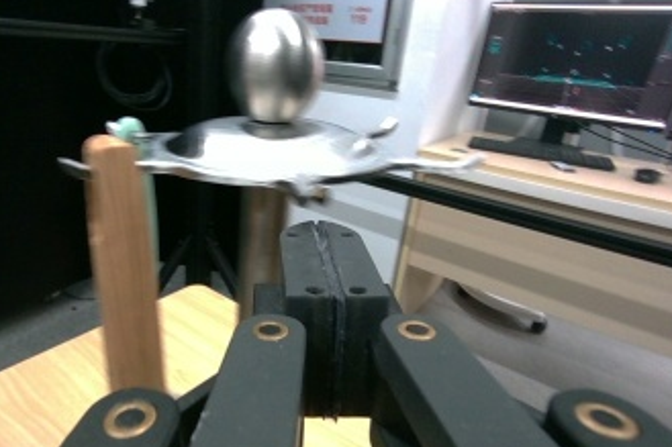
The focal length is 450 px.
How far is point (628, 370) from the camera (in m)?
1.617
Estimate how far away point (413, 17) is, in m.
1.349
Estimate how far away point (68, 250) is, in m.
1.632
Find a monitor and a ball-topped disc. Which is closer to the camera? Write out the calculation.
Monitor: pixel (585, 62), depth ≈ 143.0 cm
Ball-topped disc: pixel (274, 52), depth ≈ 13.5 cm
Comparison: 13.5 < 143.0
Closer: ball-topped disc
